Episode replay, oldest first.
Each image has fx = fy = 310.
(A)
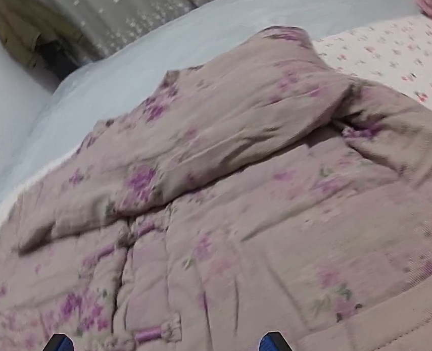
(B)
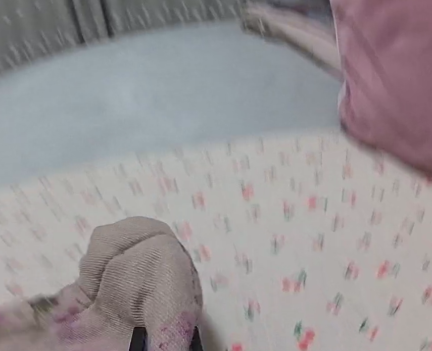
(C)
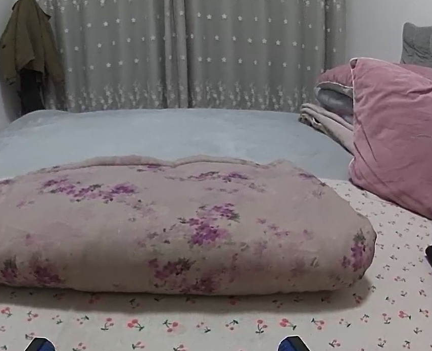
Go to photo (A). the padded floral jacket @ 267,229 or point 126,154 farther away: Point 126,154.
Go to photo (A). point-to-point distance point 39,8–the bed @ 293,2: 196.6 centimeters.
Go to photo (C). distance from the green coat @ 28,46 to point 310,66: 209.9 centimeters.
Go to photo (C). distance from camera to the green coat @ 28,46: 183.8 centimeters.
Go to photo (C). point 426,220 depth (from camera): 54.3 centimeters.
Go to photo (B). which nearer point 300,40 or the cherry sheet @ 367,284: The cherry sheet @ 367,284.
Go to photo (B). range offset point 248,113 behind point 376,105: 9.1 centimeters.
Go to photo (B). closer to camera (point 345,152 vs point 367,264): Point 367,264.
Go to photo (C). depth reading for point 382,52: 177.0 centimeters.
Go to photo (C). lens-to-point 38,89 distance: 210.0 centimeters.
